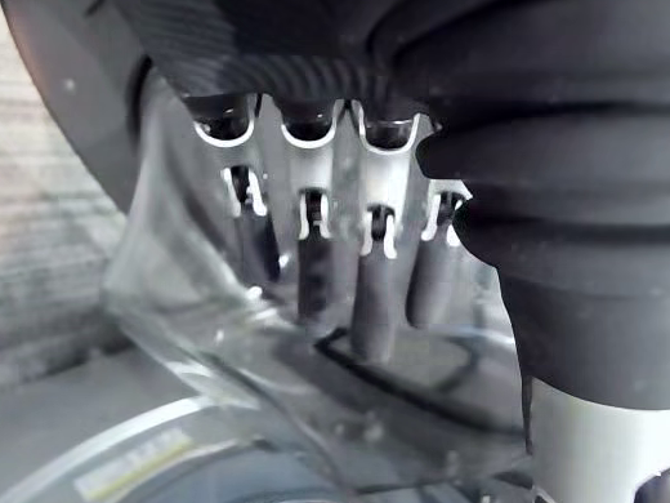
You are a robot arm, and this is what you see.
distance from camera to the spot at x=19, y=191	50 centimetres.
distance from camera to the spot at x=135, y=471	33 centimetres.
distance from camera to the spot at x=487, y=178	6 centimetres.
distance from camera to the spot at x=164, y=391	40 centimetres.
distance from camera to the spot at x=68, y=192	54 centimetres.
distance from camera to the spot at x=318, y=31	7 centimetres.
